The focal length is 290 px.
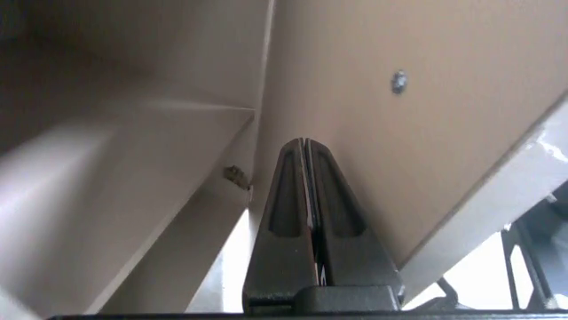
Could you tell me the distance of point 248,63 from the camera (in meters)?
0.463

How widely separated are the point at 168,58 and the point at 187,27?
0.200 ft

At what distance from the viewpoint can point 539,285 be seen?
0.333 meters

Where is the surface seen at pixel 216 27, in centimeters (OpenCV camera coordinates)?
(-10.0, -20.7, 43.5)

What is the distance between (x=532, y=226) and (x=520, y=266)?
55 mm

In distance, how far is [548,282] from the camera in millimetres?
332

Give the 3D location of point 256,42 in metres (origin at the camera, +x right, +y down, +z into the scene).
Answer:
(-0.040, -0.185, 0.437)

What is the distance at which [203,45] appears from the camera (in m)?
0.455

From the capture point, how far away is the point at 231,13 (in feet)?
1.377

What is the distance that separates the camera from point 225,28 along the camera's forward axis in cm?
43.4

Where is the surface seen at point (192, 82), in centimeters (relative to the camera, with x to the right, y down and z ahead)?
(-15.5, -13.9, 48.9)

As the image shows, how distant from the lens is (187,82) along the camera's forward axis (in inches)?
19.21

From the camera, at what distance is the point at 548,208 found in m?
0.396

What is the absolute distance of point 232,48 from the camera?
0.452 meters
